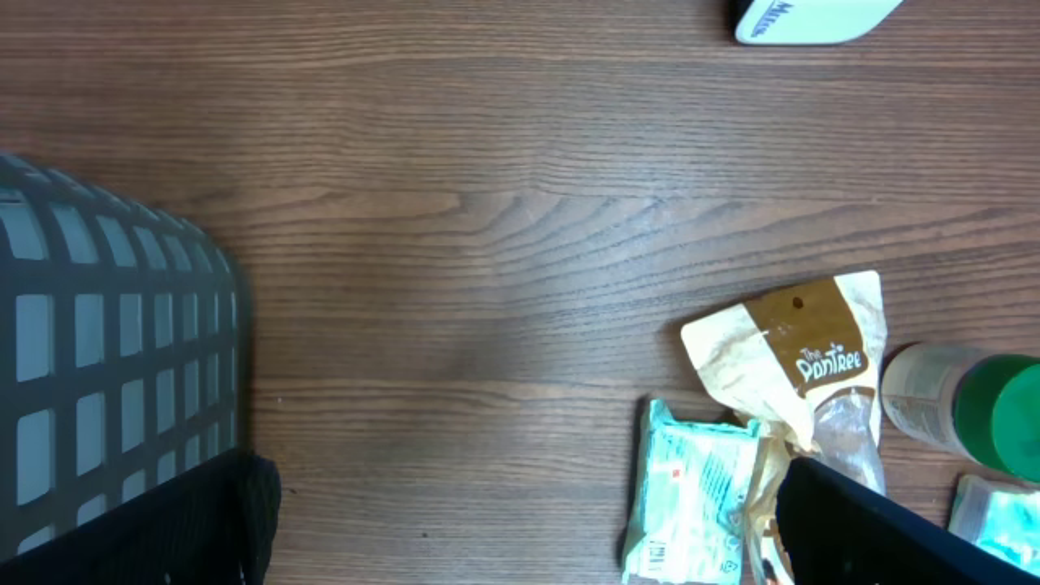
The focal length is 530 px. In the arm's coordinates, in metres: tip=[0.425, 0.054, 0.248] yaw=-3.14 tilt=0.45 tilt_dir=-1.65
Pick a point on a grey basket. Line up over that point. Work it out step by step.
Grey basket: at (124, 293)
Going straight down, the gripper lands at: (505, 343)
Gap right in the image ≈ -0.146 m
Gap up in the image ≈ 0.031 m
Image right, in the arm's axes = (cos(yaw), sin(yaw)) = (cos(-3.14), sin(-3.14)) = (-1.000, -0.002)
Image up, in the arm's axes = (-sin(yaw), cos(yaw)) = (0.002, -1.000)
Move = gap right × image right + gap up × image up = -0.146 × (-1.000, -0.002) + 0.031 × (0.002, -1.000) = (0.146, -0.031) m
New position = tip + move = (0.425, 0.054) + (0.146, -0.031) = (0.571, 0.023) m
Distance to move = √(0.146² + (-0.031)²) = 0.149 m
Lined up before moving (within 0.02 m)? 0.149 ≥ 0.02, so no
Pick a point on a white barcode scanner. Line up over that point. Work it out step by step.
White barcode scanner: at (777, 30)
Going straight down, the gripper lands at: (505, 343)
Gap right in the image ≈ 0.167 m
Gap up in the image ≈ 0.199 m
Image right, in the arm's axes = (cos(yaw), sin(yaw)) = (cos(-3.14), sin(-3.14)) = (-1.000, -0.002)
Image up, in the arm's axes = (-sin(yaw), cos(yaw)) = (0.002, -1.000)
Move = gap right × image right + gap up × image up = 0.167 × (-1.000, -0.002) + 0.199 × (0.002, -1.000) = (-0.167, -0.199) m
New position = tip + move = (0.425, 0.054) + (-0.167, -0.199) = (0.258, -0.145) m
Distance to move = √((-0.167)² + (-0.199)²) = 0.260 m
Lined up before moving (within 0.02 m)? 0.260 ≥ 0.02, so no
